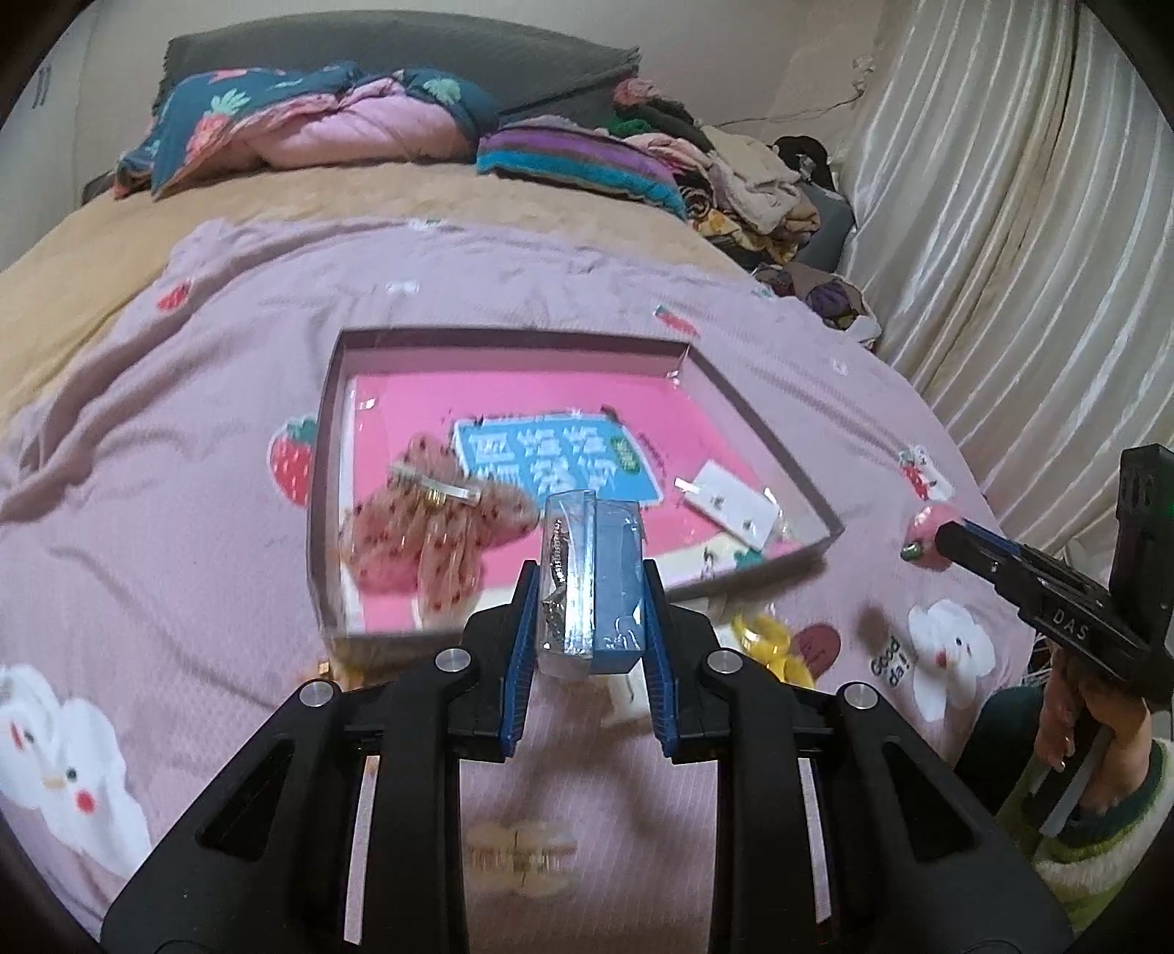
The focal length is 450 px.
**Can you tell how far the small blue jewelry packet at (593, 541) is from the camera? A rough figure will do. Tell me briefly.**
Somewhere near 109 millimeters.

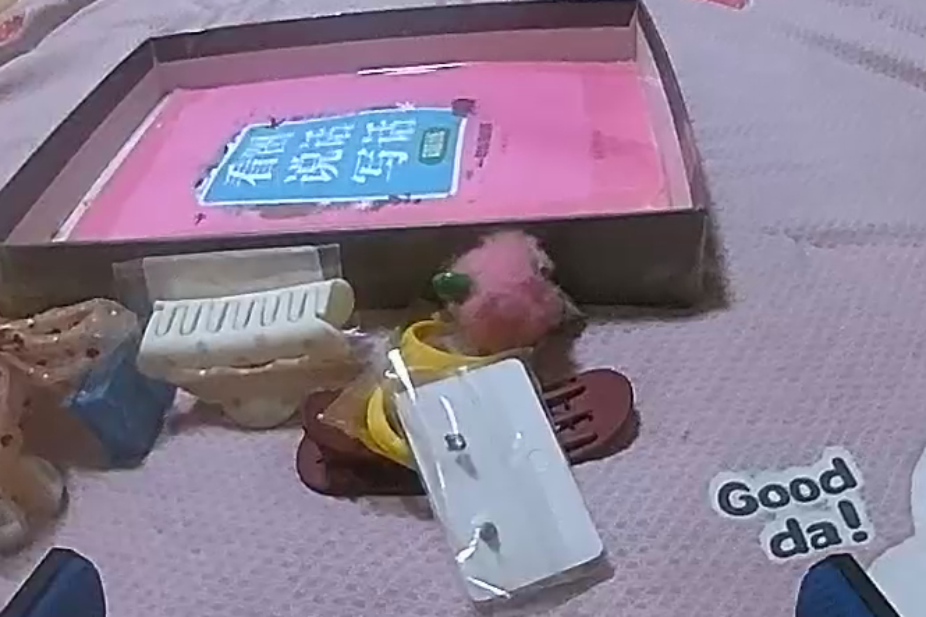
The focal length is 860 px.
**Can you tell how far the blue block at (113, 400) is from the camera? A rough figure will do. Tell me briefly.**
Somewhere near 274 millimeters.

